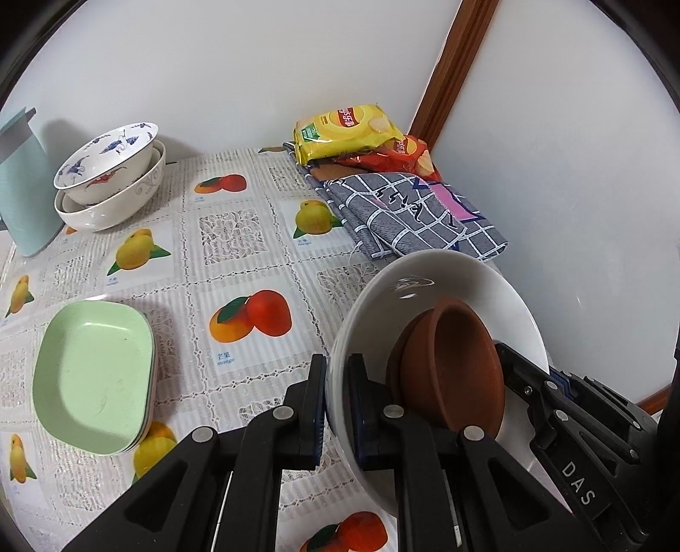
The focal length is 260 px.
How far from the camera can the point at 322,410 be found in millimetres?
81

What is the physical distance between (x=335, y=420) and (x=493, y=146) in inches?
24.18

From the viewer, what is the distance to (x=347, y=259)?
1.069 ft

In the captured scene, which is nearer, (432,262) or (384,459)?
(384,459)

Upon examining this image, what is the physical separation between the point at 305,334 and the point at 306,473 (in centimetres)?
13.5

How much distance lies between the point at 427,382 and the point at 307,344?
0.594ft

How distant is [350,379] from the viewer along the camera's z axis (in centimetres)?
8.6

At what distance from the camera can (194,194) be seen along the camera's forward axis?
1.072 ft

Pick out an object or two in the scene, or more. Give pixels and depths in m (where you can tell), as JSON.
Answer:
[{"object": "green plate", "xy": [94, 374]}, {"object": "folded grey checked cloth", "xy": [408, 217]}, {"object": "white bowl", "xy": [429, 289], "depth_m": 0.122}]

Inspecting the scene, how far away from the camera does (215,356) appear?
0.733ft

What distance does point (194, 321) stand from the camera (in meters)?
0.234

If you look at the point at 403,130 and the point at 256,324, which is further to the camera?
the point at 403,130

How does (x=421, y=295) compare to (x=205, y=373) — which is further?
(x=205, y=373)

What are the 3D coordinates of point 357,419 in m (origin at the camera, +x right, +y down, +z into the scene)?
(0.007, 0.038, 0.075)

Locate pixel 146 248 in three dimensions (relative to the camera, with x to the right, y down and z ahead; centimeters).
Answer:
(-23.3, -5.9, 25.7)

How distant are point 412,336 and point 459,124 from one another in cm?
63.5

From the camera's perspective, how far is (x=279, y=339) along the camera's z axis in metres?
0.249

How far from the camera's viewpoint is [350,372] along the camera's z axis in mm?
88
